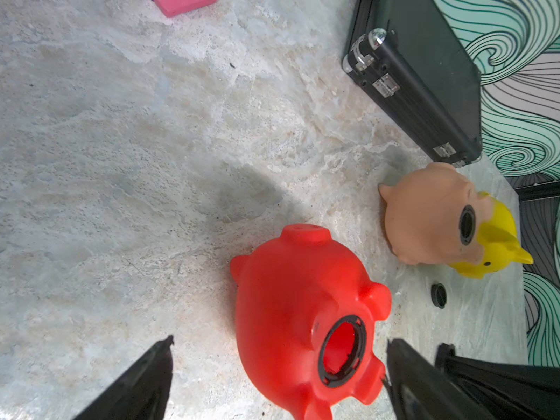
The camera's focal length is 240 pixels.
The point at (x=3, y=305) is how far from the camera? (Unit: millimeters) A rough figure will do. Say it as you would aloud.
one hundred forty-three millimetres
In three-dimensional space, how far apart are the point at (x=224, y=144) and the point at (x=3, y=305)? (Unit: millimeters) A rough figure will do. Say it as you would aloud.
one hundred eighty-nine millimetres
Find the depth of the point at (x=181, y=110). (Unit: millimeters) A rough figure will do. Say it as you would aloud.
two hundred nineteen millimetres
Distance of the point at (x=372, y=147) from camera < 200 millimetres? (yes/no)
no
